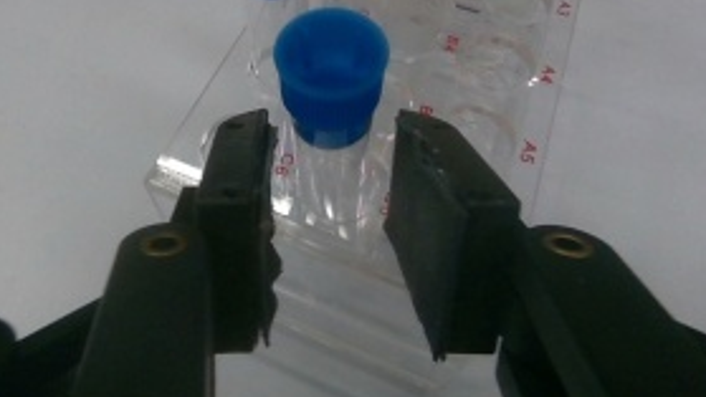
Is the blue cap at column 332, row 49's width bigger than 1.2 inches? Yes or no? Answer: No
